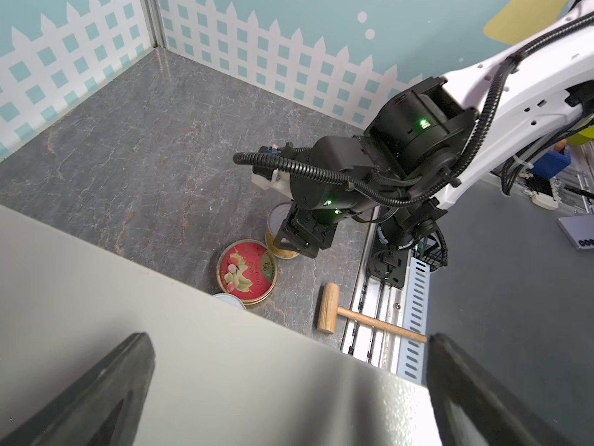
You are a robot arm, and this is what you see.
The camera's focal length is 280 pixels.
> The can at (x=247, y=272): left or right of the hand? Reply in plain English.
In the photo, the can at (x=247, y=272) is found to the left of the gripper.
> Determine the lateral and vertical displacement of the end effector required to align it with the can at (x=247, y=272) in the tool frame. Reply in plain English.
Aligning the claw with the can at (x=247, y=272) in the gripper's frame takes 2.3 in left and 8.6 in down.
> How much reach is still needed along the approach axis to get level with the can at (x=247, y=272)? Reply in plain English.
Along where the gripper points, the separation between its tips and the can at (x=247, y=272) is 11.2 in.
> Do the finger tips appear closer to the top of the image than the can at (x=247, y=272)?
No.
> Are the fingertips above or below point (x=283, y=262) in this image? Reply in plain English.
The fingertips appear below point (x=283, y=262) in the image.
